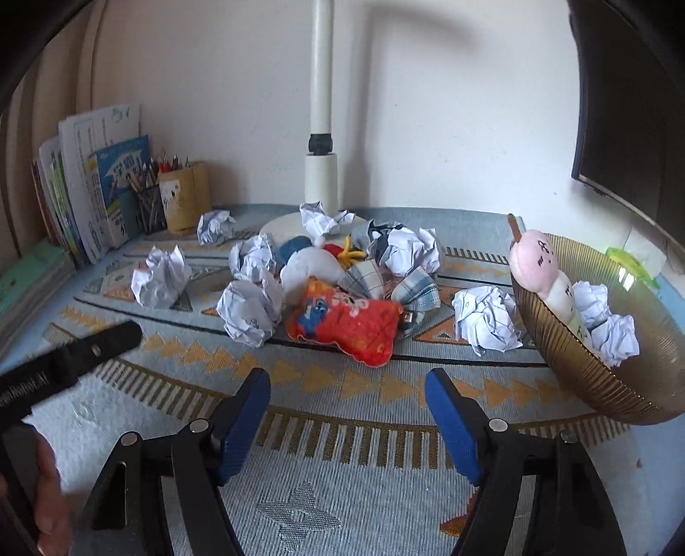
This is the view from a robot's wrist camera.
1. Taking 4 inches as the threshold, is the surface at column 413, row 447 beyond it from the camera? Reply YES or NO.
YES
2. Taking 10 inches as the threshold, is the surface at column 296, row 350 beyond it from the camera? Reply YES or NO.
NO
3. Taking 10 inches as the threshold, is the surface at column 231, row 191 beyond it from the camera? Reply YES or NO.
YES
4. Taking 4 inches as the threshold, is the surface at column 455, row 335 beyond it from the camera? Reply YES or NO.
YES
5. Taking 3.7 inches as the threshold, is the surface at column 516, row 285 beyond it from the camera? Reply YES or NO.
YES
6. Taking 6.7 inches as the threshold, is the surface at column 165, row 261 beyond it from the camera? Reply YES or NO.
YES
